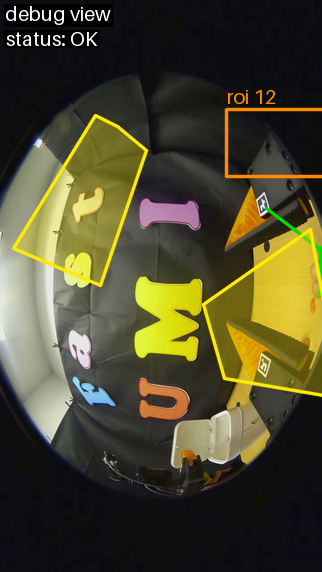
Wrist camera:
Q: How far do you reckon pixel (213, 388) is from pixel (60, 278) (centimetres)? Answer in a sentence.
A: My estimate is 119.7 cm.
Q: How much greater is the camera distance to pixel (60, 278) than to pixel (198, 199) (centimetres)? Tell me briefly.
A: by 12.7 cm
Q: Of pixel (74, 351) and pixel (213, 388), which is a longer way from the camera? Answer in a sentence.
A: Pixel (74, 351) is deeper.
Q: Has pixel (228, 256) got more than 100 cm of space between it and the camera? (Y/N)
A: N
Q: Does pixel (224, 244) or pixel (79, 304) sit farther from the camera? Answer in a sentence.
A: Pixel (79, 304) sits farther back.
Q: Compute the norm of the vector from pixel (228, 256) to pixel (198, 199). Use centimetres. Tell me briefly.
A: Best guess: 30.4 cm.
